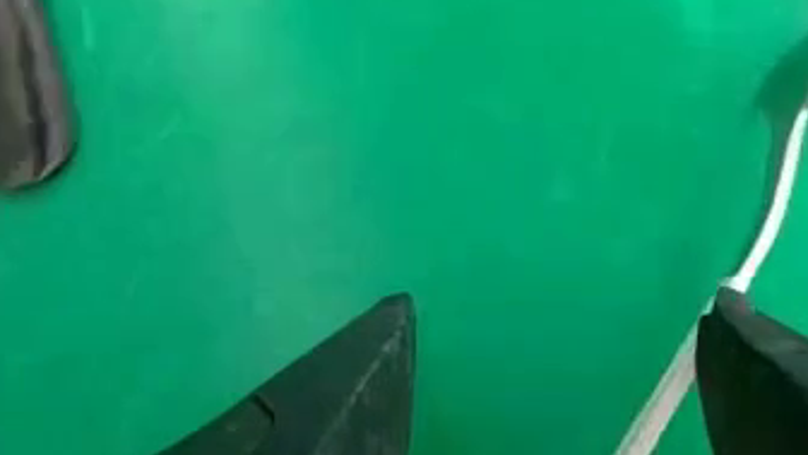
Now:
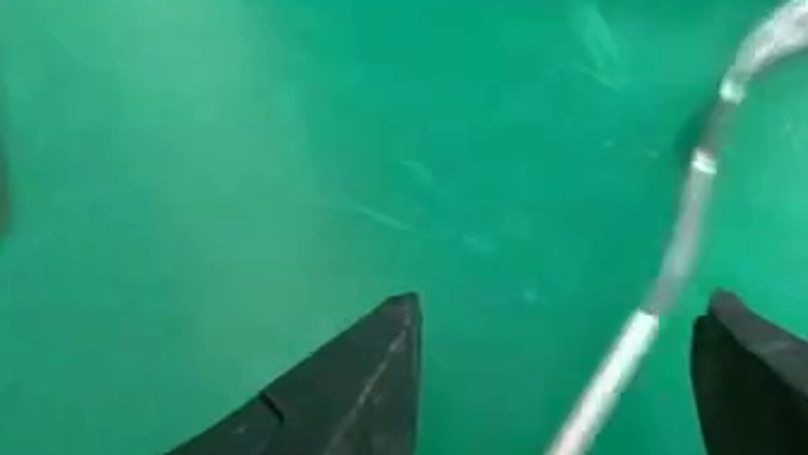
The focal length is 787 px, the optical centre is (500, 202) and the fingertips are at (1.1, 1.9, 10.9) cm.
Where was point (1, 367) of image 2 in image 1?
[63, 313]
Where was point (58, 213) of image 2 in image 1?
[125, 148]
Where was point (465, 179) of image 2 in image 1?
[542, 125]
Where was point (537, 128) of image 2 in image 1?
[618, 73]
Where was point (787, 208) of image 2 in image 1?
out of view
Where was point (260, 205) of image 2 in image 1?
[329, 148]
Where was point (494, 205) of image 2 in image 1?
[572, 153]
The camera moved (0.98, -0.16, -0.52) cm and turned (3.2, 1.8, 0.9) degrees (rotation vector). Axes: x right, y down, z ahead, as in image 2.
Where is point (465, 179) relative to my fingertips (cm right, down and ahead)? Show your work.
In image 1: (542, 125)
Lens distortion: small
With the camera's turn undone = (542, 125) rotated by (-3.2, -1.8, -0.9) degrees = (516, 169)
Disparity in x = 516 - 465 = 51 px
Pixels from centre = 516 - 500 = 16 px
Depth = (focal length * move right - pixels from centre * move ahead) / disparity = (787 * 0.98 - 16 * (-0.52)) / 51 = (771.26 - (-8.32)) / 51 = 779.58 / 51 = 15.3 cm
Right of the camera = (x - centre x) * depth / focal length = (465 - 500) * 15.3 / 787 = -0.7 cm
Down from the camera = (y - centre y) * depth / focal length = (179 - 202) * 15.3 / 787 = -0.4 cm
Offset = (right, down, depth) - fingertips = (-0.7, -0.4, 15.3) - (1.1, 1.9, 10.9) = (-1.8, -2.3, 4.4) cm
Between the fingers? no
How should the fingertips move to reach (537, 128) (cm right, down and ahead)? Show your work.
In image 1: (618, 73)
Lens distortion: small
With the camera's turn undone = (618, 73) rotated by (-3.2, -1.8, -0.9) degrees = (590, 117)
Disparity in x = 590 - 537 = 53 px
Pixels from centre = 590 - 500 = 90 px
Depth = (focal length * move right - pixels from centre * move ahead) / disparity = (787 * 0.98 - 90 * (-0.52)) / 53 = (771.26 - (-46.8)) / 53 = 818.06 / 53 = 15.4 cm
Right of the camera = (x - centre x) * depth / focal length = (537 - 500) * 15.4 / 787 = 0.7 cm
Down from the camera = (y - centre y) * depth / focal length = (128 - 202) * 15.4 / 787 = -1.4 cm
Offset = (right, down, depth) - fingertips = (0.7, -1.4, 15.4) - (1.1, 1.9, 10.9) = (-0.4, -3.3, 4.5) cm
Between the fingers? no
